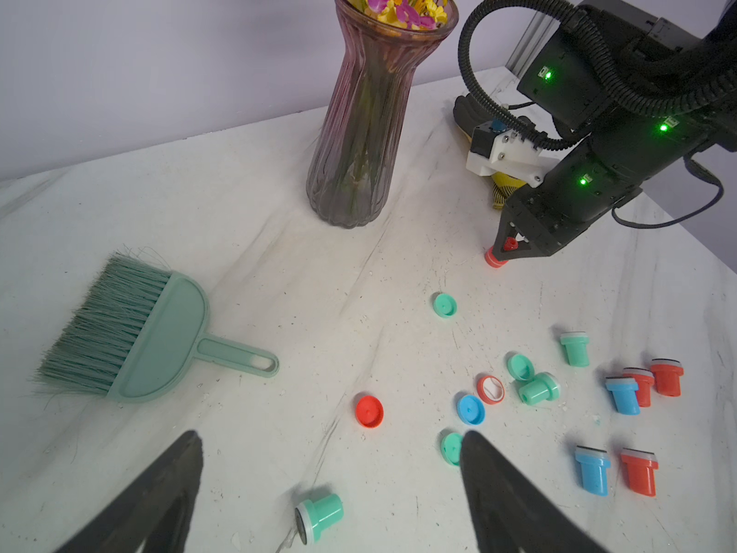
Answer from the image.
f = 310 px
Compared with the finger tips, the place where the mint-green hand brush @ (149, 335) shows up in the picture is higher.
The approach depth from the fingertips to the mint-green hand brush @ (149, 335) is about 172 millimetres.
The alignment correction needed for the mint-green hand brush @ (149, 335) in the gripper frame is 174 millimetres left and 93 millimetres down.
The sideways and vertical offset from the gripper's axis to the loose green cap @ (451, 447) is 110 millimetres right and 183 millimetres down.
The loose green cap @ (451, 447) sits 250 millimetres from the gripper's fingertips.
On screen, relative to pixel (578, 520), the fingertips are higher.
